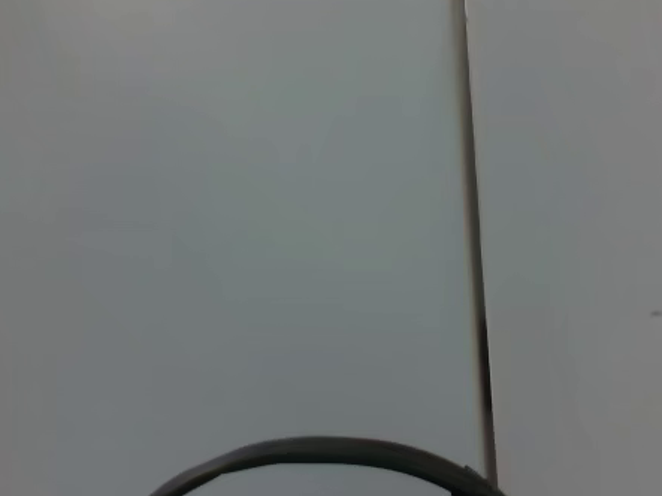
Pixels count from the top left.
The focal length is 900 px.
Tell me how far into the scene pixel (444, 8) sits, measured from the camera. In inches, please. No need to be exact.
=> 17 inches.
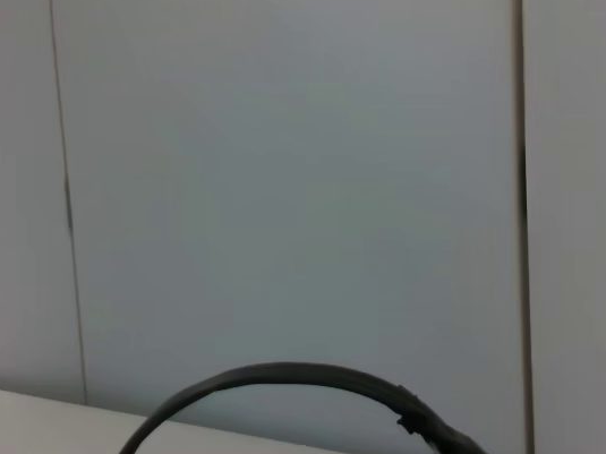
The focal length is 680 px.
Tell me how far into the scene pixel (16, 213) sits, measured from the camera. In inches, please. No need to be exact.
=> 25 inches.
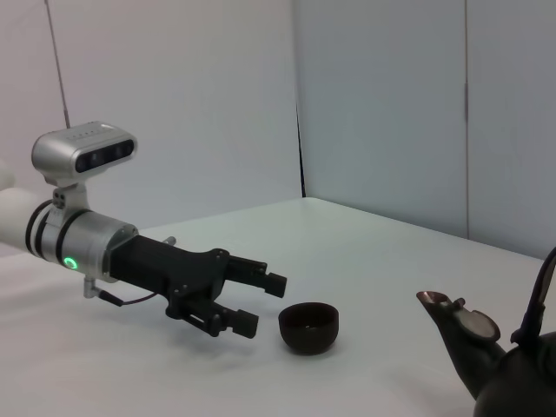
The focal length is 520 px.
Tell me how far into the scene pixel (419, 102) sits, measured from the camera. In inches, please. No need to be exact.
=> 29 inches.
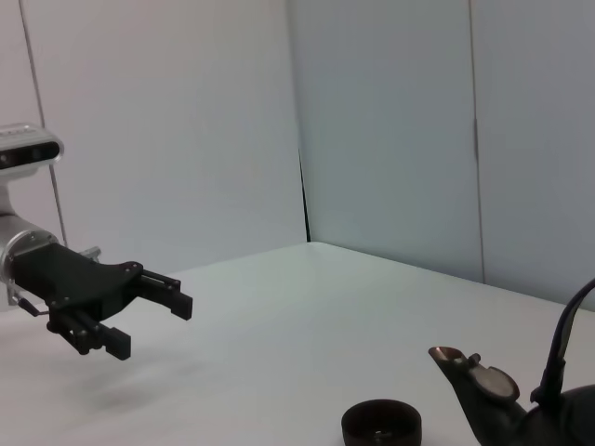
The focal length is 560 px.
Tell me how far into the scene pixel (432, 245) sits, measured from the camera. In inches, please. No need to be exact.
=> 30 inches.
